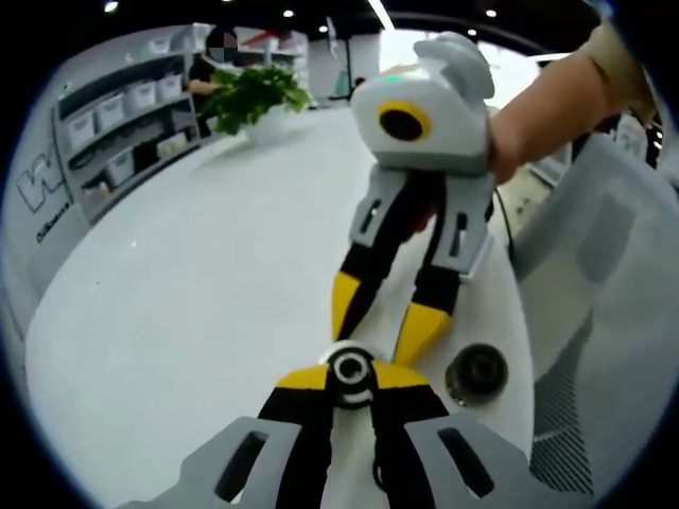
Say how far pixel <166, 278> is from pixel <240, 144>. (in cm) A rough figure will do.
Around 71 cm.

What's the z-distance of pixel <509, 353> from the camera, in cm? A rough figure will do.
Around 13 cm.

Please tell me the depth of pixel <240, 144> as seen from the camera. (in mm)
Around 715 mm.

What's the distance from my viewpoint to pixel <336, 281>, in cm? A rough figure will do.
Around 15 cm.

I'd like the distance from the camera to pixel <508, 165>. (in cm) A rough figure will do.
Around 14 cm.

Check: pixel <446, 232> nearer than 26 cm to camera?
Yep.

